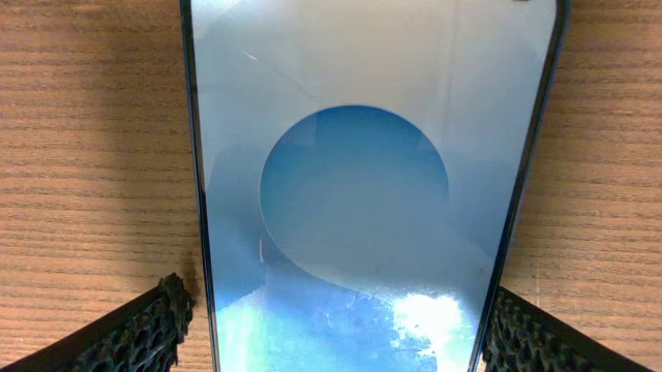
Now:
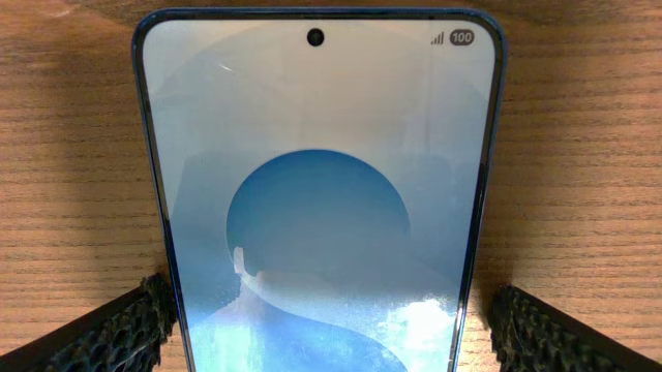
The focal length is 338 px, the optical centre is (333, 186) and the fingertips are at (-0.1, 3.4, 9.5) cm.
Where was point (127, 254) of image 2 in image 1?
[164, 240]
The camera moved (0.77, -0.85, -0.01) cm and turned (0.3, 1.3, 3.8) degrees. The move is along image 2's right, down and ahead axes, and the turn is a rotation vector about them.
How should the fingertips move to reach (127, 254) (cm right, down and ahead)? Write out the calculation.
In image 1: (164, 240)
Lens distortion: small
With the camera's turn undone = (164, 240) rotated by (-0.3, -1.3, -3.8) degrees = (158, 254)
Disparity in x = 158 - 127 = 31 px
Pixels from centre = 158 - 333 = -175 px
Depth = (focal length × move right - pixels from centre × move ahead) / disparity = (338 × 0.77 - (-175) × (-0.01)) / 31 = (260.26 - 1.75) / 31 = 258.51 / 31 = 8.3 cm
Right of the camera = (x - centre x) × depth / focal length = (127 - 333) × 8.3 / 338 = -5.1 cm
Down from the camera = (y - centre y) × depth / focal length = (254 - 186) × 8.3 / 338 = 1.7 cm
From the fingertips = (right, down, depth) - fingertips = (-5.1, 1.7, 8.3) - (-0.1, 3.4, 9.5) = (-5.0, -1.7, -1.2) cm
Between the fingers? no
